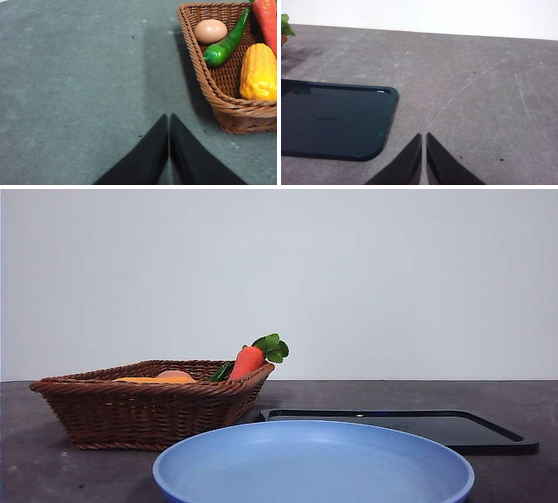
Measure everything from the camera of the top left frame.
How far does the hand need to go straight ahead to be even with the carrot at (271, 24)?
Approx. 30.3cm
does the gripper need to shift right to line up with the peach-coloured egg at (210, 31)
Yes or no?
Yes
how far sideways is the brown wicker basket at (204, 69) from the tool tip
3.9cm right
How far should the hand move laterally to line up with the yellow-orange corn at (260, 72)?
10.5cm right
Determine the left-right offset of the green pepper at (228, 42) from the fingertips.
9.3cm right
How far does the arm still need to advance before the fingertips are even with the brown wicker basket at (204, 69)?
Approx. 14.6cm
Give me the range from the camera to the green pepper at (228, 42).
Approx. 38.0cm
